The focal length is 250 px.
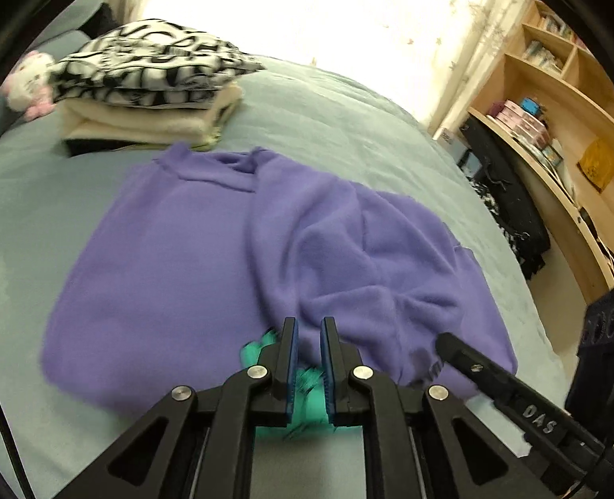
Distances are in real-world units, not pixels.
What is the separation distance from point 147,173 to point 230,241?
0.139m

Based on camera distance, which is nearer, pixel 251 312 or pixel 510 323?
pixel 251 312

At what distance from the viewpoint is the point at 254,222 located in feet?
0.708

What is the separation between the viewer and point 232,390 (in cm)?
6.2

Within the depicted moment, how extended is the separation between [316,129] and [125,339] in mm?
487

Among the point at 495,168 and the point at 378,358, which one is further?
the point at 495,168

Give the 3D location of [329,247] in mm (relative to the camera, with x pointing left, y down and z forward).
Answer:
(-19, -2, 206)

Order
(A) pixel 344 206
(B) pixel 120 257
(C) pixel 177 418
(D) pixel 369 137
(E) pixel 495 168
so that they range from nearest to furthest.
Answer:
(C) pixel 177 418
(B) pixel 120 257
(A) pixel 344 206
(D) pixel 369 137
(E) pixel 495 168

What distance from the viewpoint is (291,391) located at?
0.069 meters

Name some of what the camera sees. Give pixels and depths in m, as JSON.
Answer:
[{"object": "bed", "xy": [346, 124], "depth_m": 0.550}, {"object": "purple sweatshirt", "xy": [290, 248], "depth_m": 0.204}]

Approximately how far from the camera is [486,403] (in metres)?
0.193

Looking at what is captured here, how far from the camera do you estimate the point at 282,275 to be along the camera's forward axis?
0.188 m

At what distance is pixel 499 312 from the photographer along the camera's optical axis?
323 mm

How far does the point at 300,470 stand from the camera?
119mm

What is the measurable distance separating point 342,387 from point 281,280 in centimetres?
12.2

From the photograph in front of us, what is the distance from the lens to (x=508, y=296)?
14.48 inches

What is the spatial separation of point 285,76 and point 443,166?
2.001 ft

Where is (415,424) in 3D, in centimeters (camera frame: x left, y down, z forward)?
(-3.4, 5.3, 5.6)
